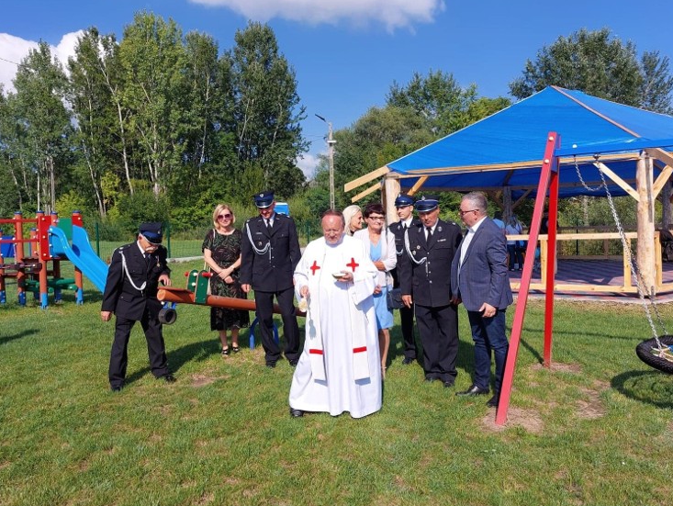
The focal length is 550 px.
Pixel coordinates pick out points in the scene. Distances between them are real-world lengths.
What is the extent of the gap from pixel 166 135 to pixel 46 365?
33656mm

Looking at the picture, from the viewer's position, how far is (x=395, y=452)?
12.9 ft

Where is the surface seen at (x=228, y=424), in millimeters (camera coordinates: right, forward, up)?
(-884, 4536, -1399)

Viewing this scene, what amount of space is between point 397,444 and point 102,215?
42.5 meters

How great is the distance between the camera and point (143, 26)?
1418 inches

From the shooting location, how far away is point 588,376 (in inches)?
219

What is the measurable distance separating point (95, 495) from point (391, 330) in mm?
5100

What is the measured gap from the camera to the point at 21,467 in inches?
149

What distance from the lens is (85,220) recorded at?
35036mm

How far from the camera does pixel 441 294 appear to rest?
211 inches

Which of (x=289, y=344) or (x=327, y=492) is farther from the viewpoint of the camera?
(x=289, y=344)

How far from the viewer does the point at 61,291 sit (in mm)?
13261

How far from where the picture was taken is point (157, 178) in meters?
37.2

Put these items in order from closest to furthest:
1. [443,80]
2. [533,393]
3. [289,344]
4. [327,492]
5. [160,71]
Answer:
[327,492]
[533,393]
[289,344]
[160,71]
[443,80]

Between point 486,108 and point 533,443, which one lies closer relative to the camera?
point 533,443

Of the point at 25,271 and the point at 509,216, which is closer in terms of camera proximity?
the point at 25,271

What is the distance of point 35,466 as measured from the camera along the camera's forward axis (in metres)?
3.84

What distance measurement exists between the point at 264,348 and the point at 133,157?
38.3m

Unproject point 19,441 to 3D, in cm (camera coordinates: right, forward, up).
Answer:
(-244, 427, -145)

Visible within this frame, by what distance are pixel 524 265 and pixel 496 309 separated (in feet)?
1.44

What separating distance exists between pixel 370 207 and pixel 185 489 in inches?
129

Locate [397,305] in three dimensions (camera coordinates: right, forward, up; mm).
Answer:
(642, 5891, -554)

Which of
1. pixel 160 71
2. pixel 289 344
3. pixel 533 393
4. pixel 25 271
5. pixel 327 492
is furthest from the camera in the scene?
pixel 160 71
